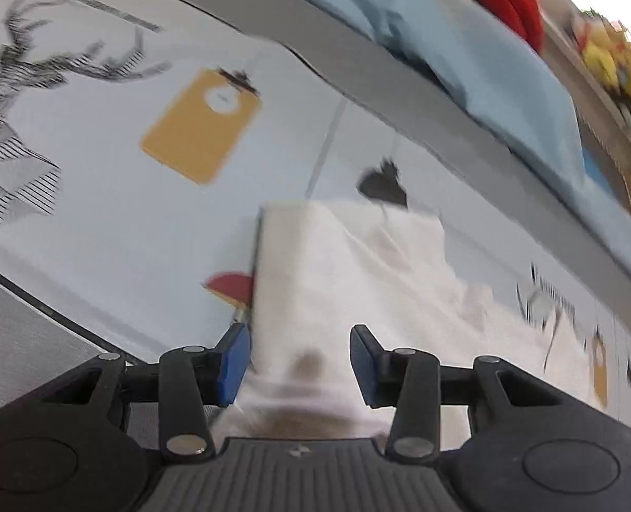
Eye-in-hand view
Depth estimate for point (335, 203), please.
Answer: 30.1 centimetres
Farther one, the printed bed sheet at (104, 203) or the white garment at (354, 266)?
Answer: the white garment
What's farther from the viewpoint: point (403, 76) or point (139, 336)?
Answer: point (403, 76)
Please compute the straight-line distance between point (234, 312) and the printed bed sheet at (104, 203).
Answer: 10.8 centimetres
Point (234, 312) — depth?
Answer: 23.3 centimetres
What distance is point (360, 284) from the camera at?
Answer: 28.2 centimetres
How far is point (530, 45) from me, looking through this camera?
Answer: 51.6 centimetres
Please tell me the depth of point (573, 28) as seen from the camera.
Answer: 119.1 centimetres
